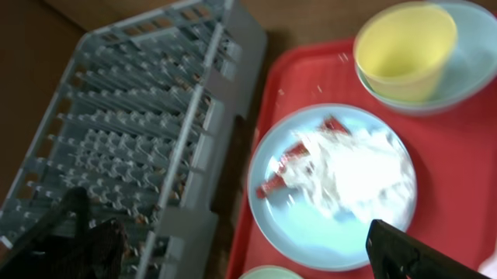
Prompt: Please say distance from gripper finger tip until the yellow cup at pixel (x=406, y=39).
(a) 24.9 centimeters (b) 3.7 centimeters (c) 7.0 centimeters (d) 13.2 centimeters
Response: (a)

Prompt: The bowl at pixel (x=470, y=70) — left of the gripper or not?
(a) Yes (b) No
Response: (b)

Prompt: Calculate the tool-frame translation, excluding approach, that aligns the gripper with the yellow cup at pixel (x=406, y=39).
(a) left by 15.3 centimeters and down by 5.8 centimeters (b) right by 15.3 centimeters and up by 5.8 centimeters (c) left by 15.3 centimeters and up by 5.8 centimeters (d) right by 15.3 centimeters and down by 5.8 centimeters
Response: (b)

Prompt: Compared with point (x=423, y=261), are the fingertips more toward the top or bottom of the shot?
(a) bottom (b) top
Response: (b)

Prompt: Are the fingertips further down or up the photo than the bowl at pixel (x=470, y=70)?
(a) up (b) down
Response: (b)

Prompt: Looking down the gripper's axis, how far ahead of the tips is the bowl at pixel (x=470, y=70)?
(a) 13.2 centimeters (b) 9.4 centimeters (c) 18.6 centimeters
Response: (c)

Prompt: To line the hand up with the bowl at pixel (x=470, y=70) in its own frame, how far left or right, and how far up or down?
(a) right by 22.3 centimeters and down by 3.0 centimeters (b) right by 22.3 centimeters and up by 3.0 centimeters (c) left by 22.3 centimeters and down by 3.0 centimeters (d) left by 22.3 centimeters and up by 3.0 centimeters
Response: (b)

